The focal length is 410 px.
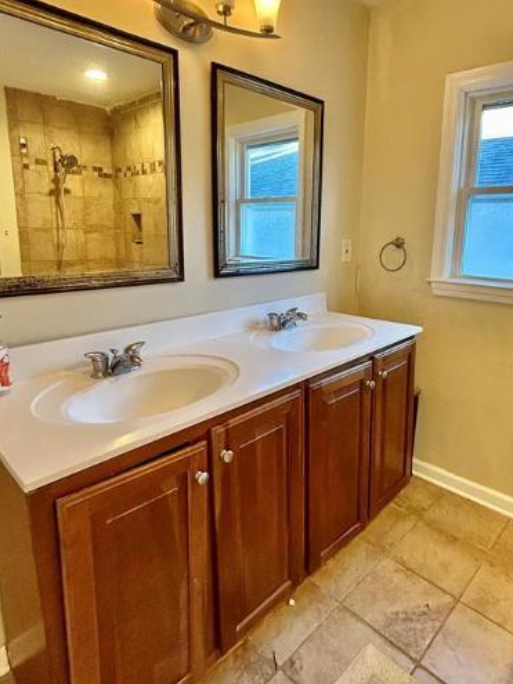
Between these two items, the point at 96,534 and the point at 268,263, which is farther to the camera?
the point at 268,263

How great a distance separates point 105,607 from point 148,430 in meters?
0.41

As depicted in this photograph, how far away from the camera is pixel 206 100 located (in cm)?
151

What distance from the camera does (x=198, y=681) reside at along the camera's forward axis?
52.0 inches

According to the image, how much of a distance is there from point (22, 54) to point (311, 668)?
2.01 m

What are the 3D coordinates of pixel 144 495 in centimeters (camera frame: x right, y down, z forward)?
(-25, 35, 102)

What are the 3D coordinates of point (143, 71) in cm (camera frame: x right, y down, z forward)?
(-37, -91, 134)

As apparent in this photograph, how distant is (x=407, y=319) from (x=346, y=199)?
2.43 feet

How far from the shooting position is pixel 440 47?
174cm

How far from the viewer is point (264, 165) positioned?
175 cm

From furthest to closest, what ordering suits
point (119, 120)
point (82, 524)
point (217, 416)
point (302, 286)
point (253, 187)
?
point (302, 286) > point (253, 187) > point (119, 120) > point (217, 416) > point (82, 524)

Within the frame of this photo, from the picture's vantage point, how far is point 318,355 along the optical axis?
1.46 metres

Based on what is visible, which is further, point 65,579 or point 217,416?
point 217,416

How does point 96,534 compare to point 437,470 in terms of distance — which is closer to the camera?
point 96,534

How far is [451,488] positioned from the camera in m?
2.14

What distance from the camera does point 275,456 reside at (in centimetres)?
133

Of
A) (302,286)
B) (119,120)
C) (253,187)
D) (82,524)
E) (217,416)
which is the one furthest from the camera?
(302,286)

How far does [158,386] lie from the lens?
1440 millimetres

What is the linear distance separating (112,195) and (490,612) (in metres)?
1.97

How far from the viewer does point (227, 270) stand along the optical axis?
1.72 m

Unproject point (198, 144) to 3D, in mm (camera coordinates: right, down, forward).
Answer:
(-211, -757, 1518)

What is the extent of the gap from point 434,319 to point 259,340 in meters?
0.98

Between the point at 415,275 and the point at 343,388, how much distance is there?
926mm
